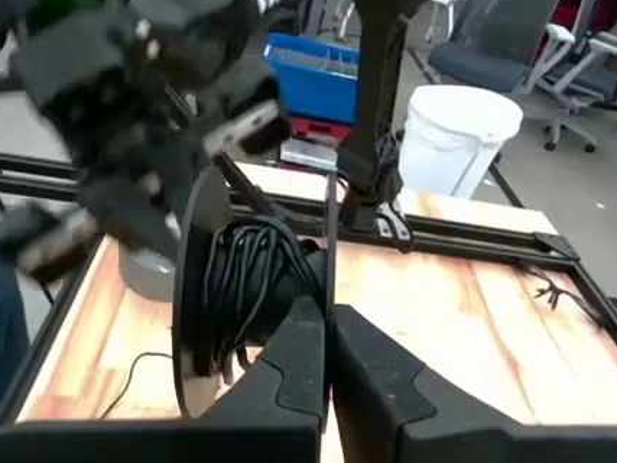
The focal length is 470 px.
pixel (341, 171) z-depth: 0.68 m.
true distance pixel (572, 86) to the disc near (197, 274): 3.89 m.
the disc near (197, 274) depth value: 0.12 m.
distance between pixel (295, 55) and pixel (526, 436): 2.27 m.
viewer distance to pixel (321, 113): 2.11 m.
